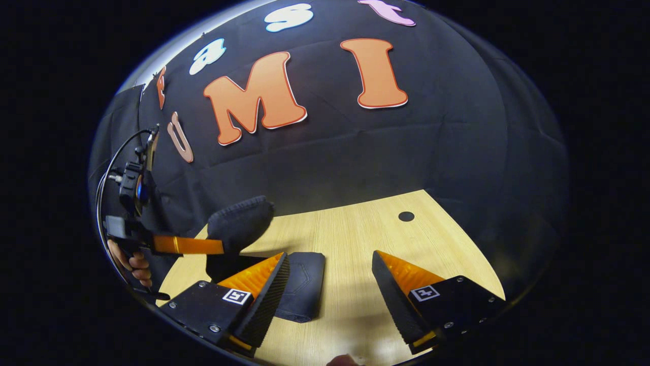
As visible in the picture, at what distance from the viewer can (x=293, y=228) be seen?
0.564 meters

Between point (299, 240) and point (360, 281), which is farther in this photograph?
point (299, 240)

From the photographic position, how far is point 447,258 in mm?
276

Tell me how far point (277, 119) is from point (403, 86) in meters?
0.406

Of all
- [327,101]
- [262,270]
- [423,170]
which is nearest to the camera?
[262,270]

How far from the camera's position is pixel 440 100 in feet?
1.177

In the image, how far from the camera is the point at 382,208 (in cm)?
53.2

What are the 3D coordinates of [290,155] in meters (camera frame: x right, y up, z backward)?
(-0.116, 0.118, -0.516)

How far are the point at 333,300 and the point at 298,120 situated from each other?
1.778ft

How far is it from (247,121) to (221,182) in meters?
0.328

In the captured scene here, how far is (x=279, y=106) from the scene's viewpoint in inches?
16.76

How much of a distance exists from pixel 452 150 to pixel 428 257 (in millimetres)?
430

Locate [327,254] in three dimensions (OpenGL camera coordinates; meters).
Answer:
(0.005, -0.209, -0.409)

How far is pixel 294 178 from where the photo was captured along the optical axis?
565 millimetres

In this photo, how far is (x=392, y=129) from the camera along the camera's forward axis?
0.444 meters

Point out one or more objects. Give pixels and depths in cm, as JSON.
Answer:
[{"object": "table", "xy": [355, 239], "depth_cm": 43.8}, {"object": "jeans", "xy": [304, 284], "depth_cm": 28.8}]

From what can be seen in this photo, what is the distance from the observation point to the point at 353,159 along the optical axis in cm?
51.1
